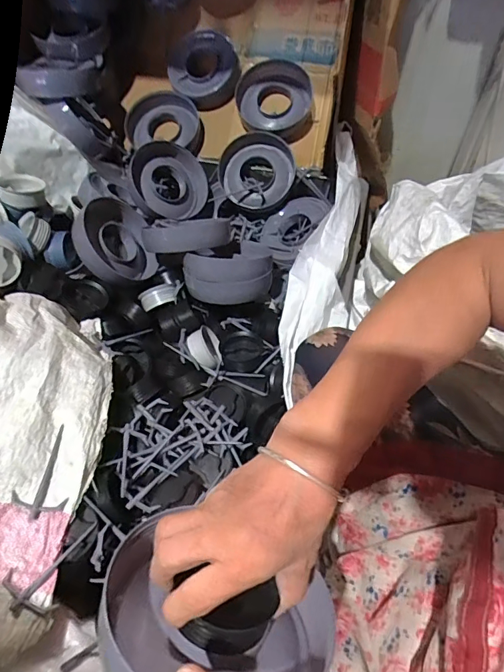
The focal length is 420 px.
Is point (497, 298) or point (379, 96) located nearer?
point (497, 298)

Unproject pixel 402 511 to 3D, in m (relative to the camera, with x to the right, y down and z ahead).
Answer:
(0.149, 0.173, 0.420)

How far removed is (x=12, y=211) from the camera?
691mm

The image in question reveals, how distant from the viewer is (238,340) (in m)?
0.731

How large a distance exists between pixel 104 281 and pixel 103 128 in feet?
1.172

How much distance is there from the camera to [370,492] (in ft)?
1.479

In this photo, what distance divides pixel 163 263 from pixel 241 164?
0.279 meters

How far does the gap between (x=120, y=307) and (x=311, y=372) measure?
0.395m

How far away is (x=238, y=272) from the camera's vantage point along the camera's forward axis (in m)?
0.673

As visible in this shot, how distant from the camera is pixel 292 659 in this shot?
0.297 meters

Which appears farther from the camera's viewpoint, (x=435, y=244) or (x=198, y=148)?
(x=198, y=148)

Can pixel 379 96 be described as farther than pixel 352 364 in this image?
Yes

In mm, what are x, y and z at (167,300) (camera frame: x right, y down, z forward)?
(-146, -62, 739)

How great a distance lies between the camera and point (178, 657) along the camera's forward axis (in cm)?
27.1

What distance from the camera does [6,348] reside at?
1.787 feet

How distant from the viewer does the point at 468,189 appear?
26.40 inches

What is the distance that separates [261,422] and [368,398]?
1.237 ft

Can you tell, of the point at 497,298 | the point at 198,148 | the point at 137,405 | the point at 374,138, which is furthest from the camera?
the point at 198,148

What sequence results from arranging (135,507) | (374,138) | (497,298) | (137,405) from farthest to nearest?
(374,138), (137,405), (135,507), (497,298)

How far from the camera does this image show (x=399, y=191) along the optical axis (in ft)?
2.234

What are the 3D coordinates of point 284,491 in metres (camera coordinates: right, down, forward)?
(0.021, 0.099, 0.270)

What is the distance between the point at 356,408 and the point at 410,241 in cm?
39.7

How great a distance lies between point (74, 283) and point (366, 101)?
572mm
